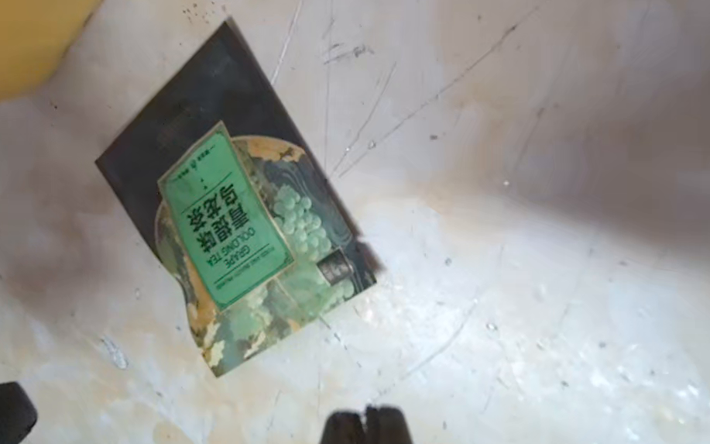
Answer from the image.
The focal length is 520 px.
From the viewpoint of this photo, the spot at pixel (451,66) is 0.137 m away.
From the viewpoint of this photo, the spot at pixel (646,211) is 0.126 m away.
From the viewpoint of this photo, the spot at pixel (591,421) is 0.146 m away.
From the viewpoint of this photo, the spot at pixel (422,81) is 0.142 m away.
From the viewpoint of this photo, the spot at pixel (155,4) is 0.175 m away.
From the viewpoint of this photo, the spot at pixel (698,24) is 0.111 m away.
